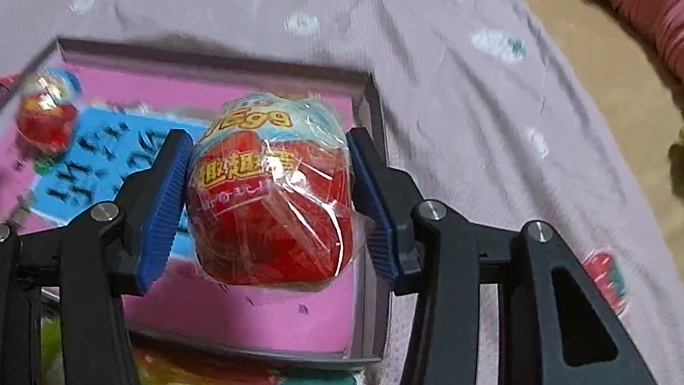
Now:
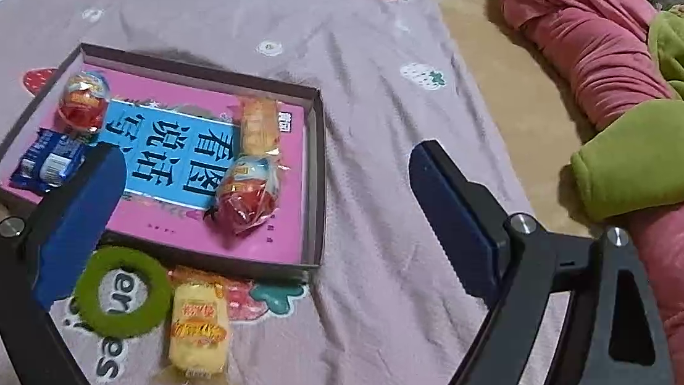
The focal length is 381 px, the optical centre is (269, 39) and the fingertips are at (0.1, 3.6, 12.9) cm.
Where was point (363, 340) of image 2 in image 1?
out of view
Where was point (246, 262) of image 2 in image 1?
[265, 356]
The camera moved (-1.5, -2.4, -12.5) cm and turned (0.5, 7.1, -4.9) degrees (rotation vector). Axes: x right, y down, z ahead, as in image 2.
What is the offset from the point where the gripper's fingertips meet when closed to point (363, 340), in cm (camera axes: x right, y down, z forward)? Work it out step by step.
Same point in image 1: out of view, so can't triangulate
Depth ≈ 21.3 cm
Right of the camera ≈ 7.1 cm
Down from the camera ≈ 22.6 cm
From the fingertips = (right, down, depth) − fingertips = (7.1, 22.6, 21.3) − (0.1, 3.6, 12.9) = (7.0, 19.0, 8.4) cm
Between the fingers? no
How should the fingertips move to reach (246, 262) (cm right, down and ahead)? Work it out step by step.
Same point in image 1: (265, 356)
Lens distortion: too large to triangulate
Depth ≈ 25.1 cm
Right of the camera ≈ -1.7 cm
Down from the camera ≈ 16.8 cm
From the fingertips = (right, down, depth) − fingertips = (-1.7, 16.8, 25.1) − (0.1, 3.6, 12.9) = (-1.8, 13.2, 12.2) cm
Between the fingers? no
